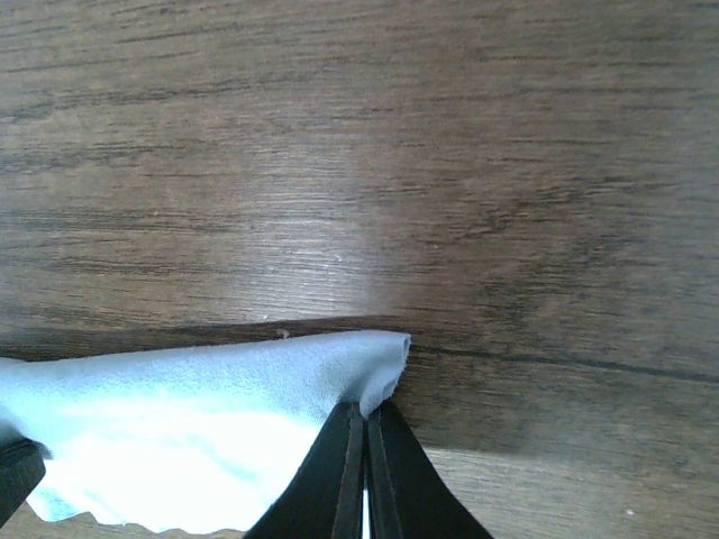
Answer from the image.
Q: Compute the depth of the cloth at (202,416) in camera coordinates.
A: 10 cm
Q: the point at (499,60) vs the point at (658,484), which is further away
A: the point at (658,484)
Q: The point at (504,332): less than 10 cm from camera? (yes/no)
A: yes
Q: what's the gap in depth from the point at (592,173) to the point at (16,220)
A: 3 cm
